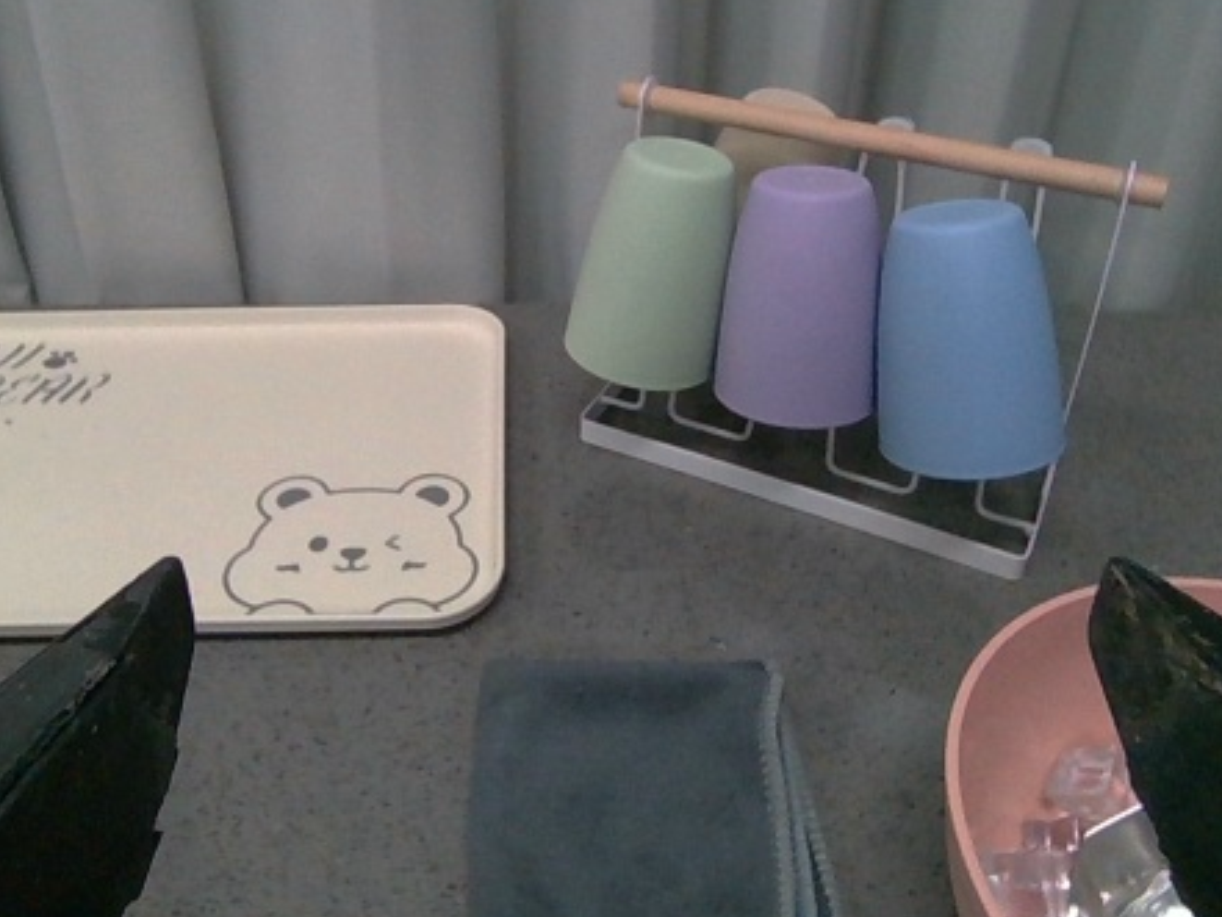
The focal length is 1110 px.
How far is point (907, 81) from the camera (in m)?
0.693
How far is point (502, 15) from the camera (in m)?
0.665
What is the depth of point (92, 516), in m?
0.548
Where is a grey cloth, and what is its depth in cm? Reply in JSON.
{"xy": [647, 854], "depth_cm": 37.6}
